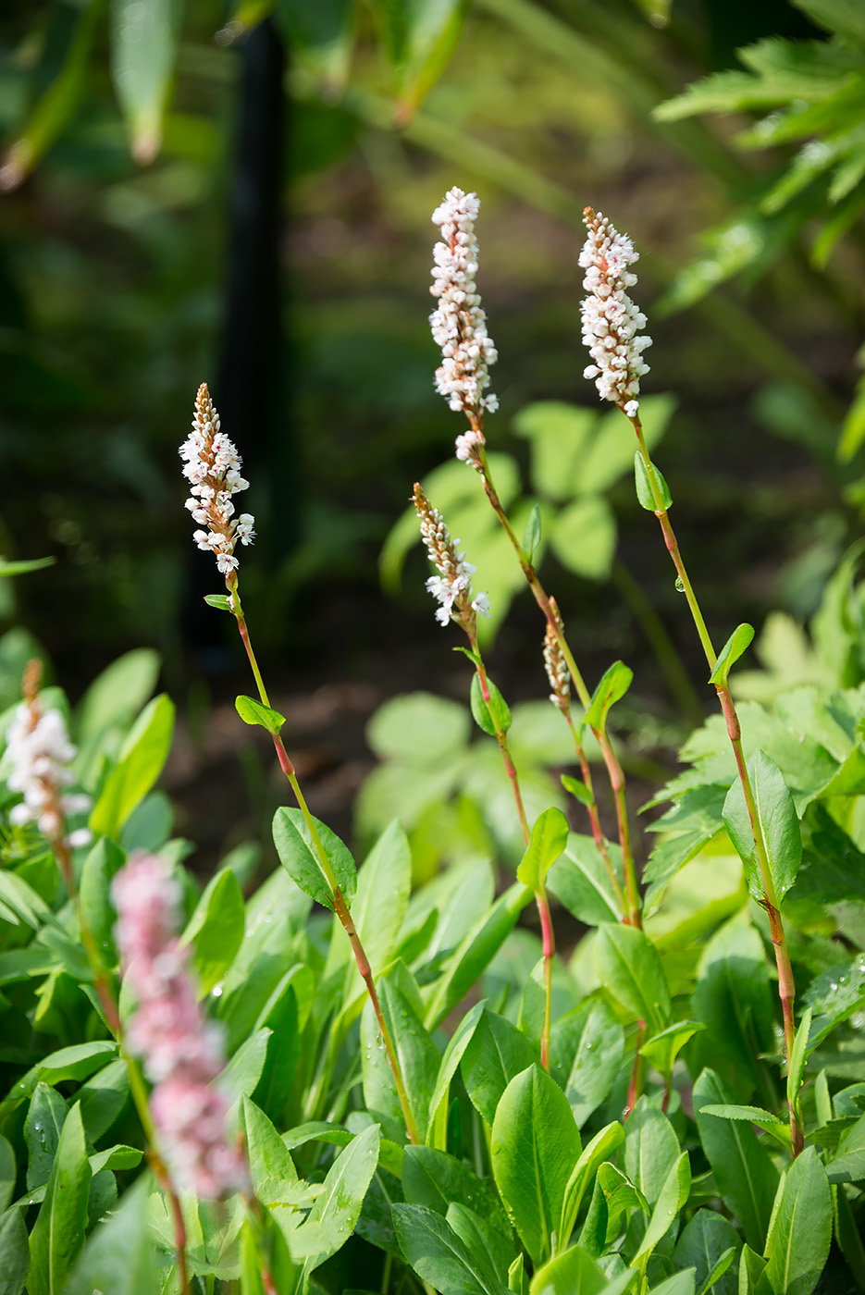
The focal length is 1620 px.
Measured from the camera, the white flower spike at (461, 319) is 13.8 inches away.
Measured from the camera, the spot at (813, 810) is 16.2 inches away.
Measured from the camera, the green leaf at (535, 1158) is 14.4 inches away.
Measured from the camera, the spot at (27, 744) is 10.8 inches away.
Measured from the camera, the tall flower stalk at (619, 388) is 13.4 inches away.
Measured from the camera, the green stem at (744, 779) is 13.9 inches away.
